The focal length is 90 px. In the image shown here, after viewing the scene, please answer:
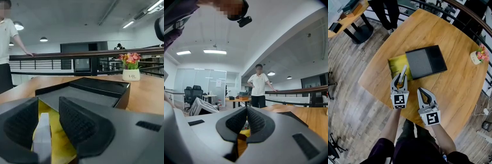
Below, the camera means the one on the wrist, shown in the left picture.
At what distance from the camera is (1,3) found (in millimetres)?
492

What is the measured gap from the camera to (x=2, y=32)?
2.287 ft

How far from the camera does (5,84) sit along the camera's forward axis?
945 millimetres

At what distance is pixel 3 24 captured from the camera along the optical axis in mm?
663

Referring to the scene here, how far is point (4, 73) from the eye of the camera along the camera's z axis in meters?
0.90

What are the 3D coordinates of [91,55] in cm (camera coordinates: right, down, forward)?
(12.0, -31.5, 107.4)

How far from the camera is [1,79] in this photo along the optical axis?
88.9 cm

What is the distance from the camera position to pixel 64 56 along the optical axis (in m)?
1.07

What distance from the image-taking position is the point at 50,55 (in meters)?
1.05

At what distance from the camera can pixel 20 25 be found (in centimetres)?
238.9
